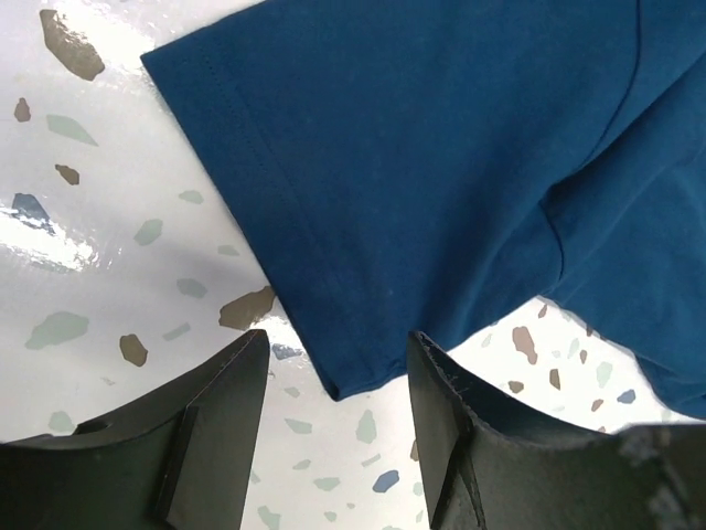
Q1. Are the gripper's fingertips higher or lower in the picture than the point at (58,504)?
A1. Higher.

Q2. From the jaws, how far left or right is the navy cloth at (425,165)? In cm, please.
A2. 3.8 cm to the right.

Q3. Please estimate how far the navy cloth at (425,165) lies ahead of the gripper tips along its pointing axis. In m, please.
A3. 0.080 m.

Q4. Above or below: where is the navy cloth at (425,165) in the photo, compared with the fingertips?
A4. Above.

